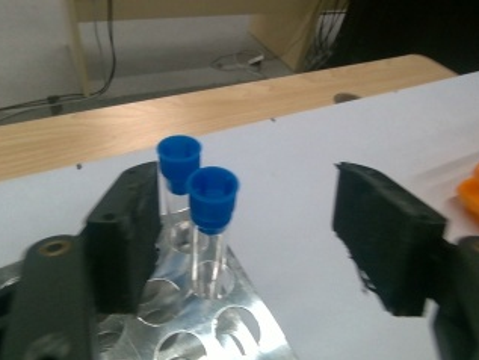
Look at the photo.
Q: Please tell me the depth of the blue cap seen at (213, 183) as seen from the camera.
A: roughly 4.2 in
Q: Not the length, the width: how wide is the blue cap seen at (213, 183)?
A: roughly 0.5 in
